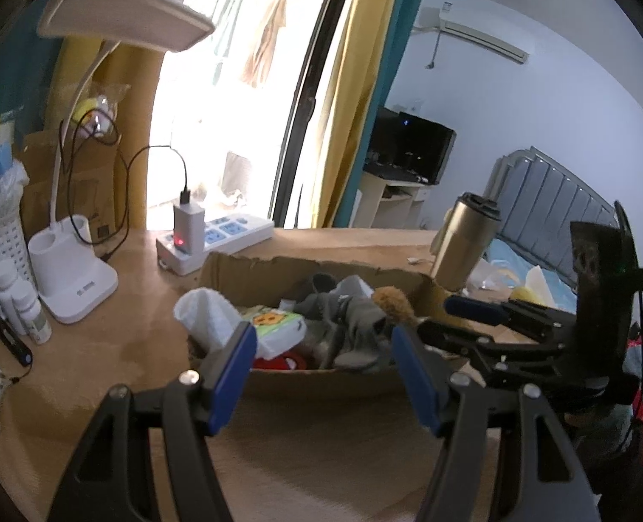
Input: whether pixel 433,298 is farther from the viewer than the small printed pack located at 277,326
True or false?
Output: True.
